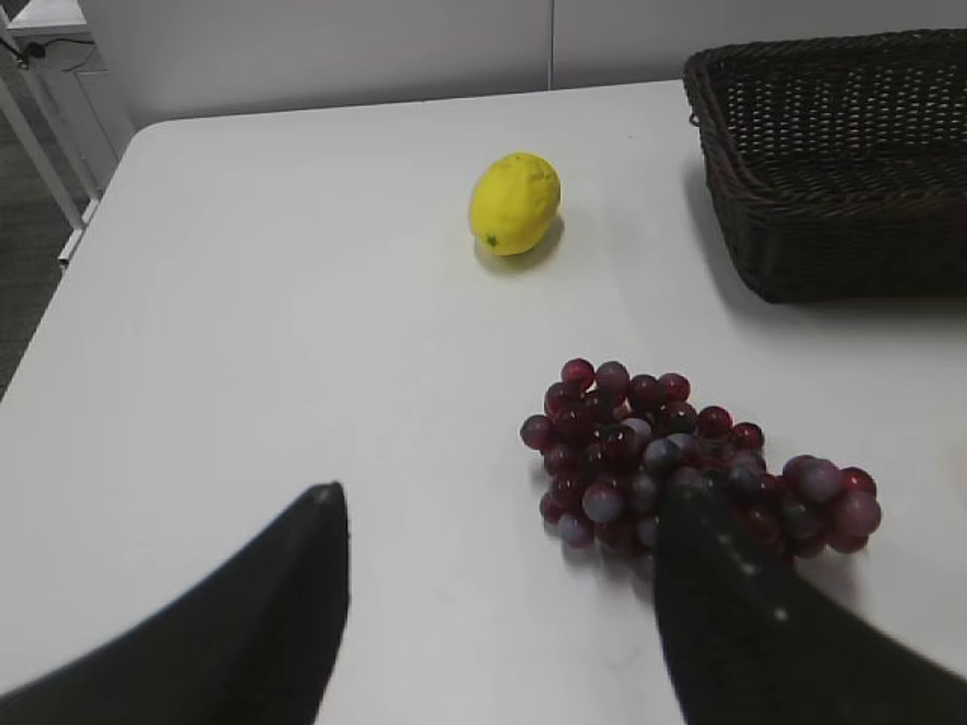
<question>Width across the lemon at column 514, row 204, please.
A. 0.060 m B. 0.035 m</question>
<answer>A</answer>
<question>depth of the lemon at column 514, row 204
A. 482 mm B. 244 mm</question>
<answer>A</answer>
